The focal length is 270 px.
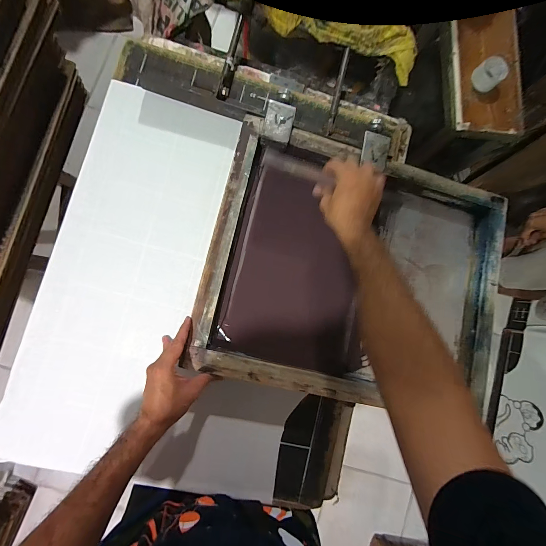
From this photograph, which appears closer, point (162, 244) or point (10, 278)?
point (162, 244)

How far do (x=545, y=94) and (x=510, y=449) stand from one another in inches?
59.98

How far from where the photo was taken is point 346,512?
126.0 cm

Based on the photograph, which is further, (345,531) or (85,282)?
(345,531)

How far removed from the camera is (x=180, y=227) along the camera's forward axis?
0.53 meters

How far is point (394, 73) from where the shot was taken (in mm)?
608

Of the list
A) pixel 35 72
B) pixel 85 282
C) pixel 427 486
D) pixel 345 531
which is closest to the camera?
pixel 427 486

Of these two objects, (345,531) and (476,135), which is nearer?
(476,135)

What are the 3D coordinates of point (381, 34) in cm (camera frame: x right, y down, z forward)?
(22.7, -49.7, 57.3)

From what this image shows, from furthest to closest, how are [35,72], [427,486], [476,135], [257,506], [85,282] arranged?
[476,135] → [35,72] → [85,282] → [257,506] → [427,486]

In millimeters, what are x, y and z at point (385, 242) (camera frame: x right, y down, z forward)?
(233, -64, 569)

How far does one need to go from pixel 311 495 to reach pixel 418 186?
635 millimetres

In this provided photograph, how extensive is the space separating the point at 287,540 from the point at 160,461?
0.810ft

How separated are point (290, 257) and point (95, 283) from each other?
370mm

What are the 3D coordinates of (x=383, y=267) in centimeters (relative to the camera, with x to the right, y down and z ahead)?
(14.4, -0.8, 35.9)

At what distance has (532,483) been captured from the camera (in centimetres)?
115.4

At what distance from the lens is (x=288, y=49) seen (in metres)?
1.41

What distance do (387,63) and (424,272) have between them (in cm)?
46.9

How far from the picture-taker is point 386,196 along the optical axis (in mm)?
568

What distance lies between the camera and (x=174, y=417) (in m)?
0.40

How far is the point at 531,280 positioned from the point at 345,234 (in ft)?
2.58

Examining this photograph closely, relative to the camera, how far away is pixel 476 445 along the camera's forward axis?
9.10 inches

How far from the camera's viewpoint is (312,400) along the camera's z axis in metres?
0.53
